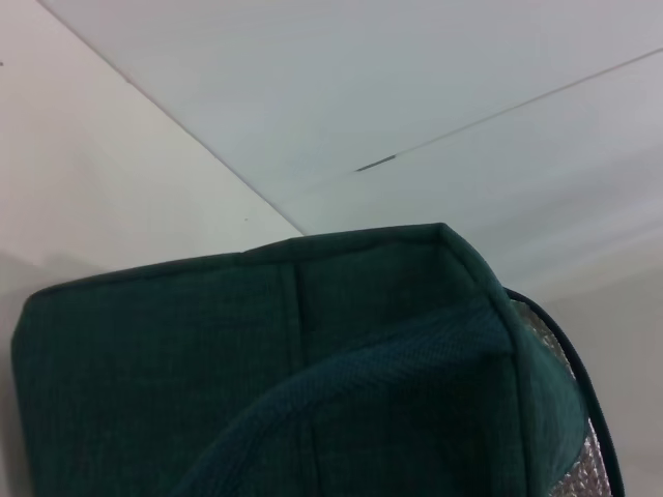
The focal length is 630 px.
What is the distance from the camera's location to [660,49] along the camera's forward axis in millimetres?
560

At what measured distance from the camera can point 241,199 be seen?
599 millimetres

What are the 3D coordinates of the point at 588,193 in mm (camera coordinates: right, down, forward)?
(360, -80, 868)

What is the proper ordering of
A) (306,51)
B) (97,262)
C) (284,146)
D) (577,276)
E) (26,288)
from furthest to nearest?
1. (577,276)
2. (284,146)
3. (306,51)
4. (97,262)
5. (26,288)

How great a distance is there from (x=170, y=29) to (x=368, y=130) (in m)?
0.223

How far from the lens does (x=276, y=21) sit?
421 mm

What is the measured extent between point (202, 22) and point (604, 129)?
0.478 metres

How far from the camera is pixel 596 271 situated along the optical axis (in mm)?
1310

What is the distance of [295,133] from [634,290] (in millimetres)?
1174

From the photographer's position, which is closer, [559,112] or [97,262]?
[97,262]

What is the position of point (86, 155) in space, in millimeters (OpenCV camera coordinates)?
(-139, -56, 370)

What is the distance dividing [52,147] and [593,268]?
115.9cm

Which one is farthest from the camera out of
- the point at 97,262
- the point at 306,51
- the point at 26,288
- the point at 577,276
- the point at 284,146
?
the point at 577,276

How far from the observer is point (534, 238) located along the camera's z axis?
0.999 m

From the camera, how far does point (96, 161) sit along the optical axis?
1.242 ft

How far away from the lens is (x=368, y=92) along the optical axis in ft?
1.713

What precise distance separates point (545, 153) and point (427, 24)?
315mm

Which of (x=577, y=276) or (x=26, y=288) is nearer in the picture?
(x=26, y=288)

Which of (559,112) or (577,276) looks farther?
(577,276)

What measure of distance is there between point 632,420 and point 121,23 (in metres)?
1.416

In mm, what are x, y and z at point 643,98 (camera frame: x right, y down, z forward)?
(323, -155, 646)

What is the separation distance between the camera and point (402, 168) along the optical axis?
0.666 metres

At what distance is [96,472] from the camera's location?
0.232 m
